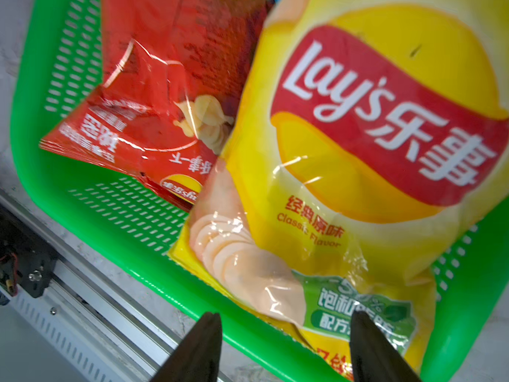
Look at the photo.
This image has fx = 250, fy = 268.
nearer jaws the red bag at (150, 127) vs the yellow bag at (416, 92) = yellow bag
the green basket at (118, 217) approach-axis distance ahead of gripper (millimeters) = 116
left or right from the fingertips to the green basket = left
